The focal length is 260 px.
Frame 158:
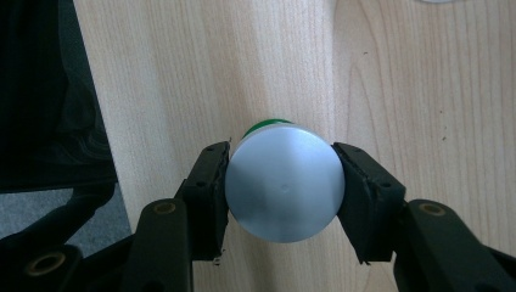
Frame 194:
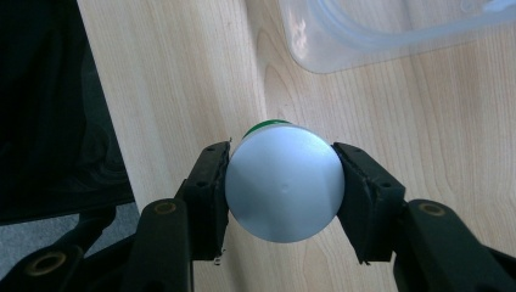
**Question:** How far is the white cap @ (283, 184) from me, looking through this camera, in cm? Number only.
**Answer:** 8.3

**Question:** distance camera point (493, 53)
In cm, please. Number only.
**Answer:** 21.7

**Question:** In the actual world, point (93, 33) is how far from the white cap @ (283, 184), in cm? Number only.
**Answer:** 21.0

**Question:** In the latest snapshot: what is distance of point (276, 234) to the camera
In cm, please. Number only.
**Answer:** 8.5

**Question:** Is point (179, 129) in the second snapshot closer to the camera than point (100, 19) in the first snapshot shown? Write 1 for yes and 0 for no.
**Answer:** 0

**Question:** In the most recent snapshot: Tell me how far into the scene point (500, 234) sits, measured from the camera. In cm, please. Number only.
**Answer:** 23.2

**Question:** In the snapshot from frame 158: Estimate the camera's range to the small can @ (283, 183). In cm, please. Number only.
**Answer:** 7.9

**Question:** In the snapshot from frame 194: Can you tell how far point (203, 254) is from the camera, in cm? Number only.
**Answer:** 7.7

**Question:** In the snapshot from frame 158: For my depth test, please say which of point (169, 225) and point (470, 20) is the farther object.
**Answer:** point (470, 20)

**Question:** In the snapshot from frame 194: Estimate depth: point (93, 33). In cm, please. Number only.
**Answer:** 20.6

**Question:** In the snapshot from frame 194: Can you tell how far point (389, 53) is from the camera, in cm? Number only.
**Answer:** 21.4

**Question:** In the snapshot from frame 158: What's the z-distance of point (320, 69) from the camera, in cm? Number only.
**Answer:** 13.3

